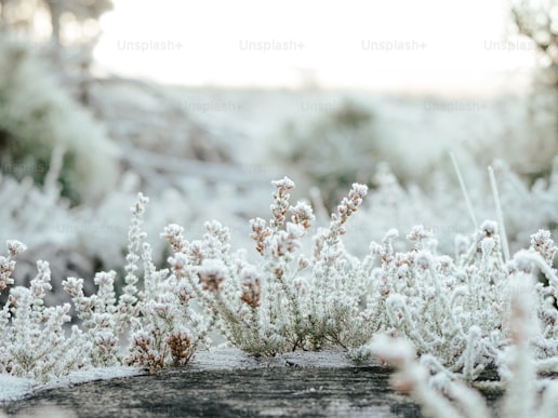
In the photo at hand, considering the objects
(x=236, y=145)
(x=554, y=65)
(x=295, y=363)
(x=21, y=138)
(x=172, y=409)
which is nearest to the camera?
(x=172, y=409)

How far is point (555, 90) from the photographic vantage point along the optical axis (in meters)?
4.80

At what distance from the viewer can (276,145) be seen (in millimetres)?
6951

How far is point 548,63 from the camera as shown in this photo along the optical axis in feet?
15.7

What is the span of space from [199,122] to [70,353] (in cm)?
755

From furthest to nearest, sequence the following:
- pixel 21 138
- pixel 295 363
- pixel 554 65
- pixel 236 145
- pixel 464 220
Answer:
pixel 236 145
pixel 21 138
pixel 554 65
pixel 464 220
pixel 295 363

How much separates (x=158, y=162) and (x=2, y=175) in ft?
7.38

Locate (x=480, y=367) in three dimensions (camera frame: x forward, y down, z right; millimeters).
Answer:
(1899, 393, 498)

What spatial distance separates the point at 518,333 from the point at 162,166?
7050 mm

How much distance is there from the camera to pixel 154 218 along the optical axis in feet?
17.0

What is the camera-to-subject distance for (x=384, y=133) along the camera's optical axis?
6815 millimetres

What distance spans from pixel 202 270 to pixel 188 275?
6.6 inches

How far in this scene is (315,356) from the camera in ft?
7.36

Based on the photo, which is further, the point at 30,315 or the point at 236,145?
the point at 236,145

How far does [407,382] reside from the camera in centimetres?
115

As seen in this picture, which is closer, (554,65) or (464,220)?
(464,220)

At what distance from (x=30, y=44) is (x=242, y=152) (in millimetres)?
3571

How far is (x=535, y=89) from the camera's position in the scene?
15.9 ft

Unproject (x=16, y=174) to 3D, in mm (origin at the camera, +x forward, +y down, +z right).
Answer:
(5921, -249, -1921)

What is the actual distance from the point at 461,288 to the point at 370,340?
455 millimetres

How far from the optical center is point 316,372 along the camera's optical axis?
6.77 feet

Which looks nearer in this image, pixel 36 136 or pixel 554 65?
pixel 554 65

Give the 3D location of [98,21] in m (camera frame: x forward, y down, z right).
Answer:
(9.42, -2.18, -2.09)
